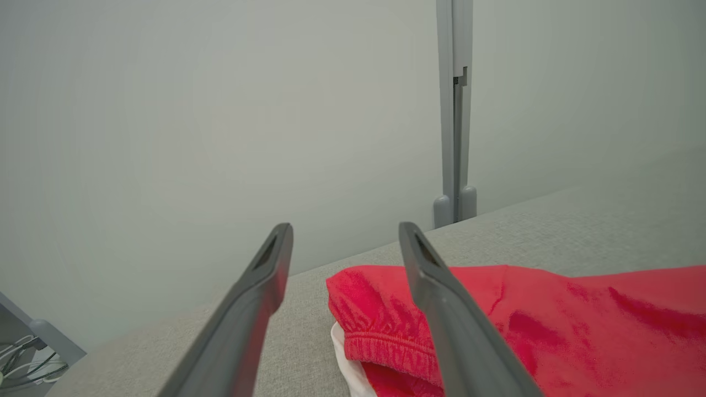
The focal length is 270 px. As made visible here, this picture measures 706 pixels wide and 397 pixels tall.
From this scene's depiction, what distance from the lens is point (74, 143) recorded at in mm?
414

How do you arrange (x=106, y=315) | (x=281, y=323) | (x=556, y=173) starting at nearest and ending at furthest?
(x=281, y=323), (x=106, y=315), (x=556, y=173)

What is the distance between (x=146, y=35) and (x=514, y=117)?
68.0 cm

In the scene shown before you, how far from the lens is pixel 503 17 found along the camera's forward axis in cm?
47.1

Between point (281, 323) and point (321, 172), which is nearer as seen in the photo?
point (281, 323)

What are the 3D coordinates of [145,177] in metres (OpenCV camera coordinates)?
(-0.365, -0.060, 0.465)

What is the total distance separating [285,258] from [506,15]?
0.610 metres

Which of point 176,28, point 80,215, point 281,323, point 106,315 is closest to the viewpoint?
point 281,323

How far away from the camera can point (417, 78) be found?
1.615 ft

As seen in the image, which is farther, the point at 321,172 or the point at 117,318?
the point at 117,318

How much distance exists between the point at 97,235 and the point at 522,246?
69.3cm

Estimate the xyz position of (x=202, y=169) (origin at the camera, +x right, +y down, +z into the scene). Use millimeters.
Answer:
(-270, -76, 481)

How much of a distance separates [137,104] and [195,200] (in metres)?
0.180

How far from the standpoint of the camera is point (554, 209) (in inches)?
12.73

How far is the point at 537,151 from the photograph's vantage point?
63.1cm

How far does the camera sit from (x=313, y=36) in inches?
16.70

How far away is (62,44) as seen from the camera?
0.353 meters

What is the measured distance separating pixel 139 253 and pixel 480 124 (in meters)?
0.750

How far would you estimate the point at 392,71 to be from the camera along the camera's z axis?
47.7 centimetres

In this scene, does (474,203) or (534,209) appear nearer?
(534,209)

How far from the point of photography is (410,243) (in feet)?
0.300

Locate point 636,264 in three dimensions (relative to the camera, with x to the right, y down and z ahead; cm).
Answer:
(25.0, 4.7, 22.6)

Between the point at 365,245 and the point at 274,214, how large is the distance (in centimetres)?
22.5
